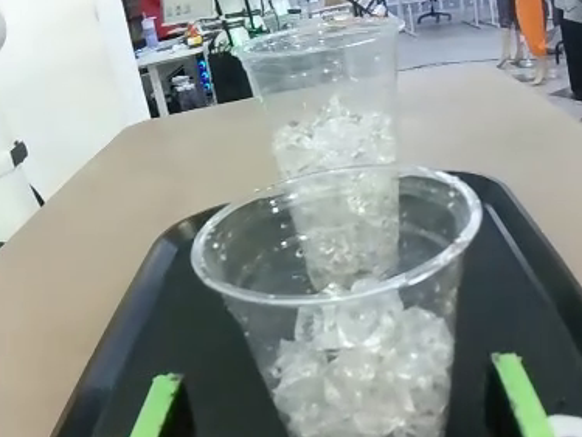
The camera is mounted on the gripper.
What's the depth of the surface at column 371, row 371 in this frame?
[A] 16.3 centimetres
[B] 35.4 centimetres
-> A
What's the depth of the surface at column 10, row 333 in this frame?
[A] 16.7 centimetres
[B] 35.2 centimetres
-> B
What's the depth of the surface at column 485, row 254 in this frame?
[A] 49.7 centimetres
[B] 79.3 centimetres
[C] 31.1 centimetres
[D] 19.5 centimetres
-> C
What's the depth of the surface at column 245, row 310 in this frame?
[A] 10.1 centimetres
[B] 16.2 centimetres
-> B
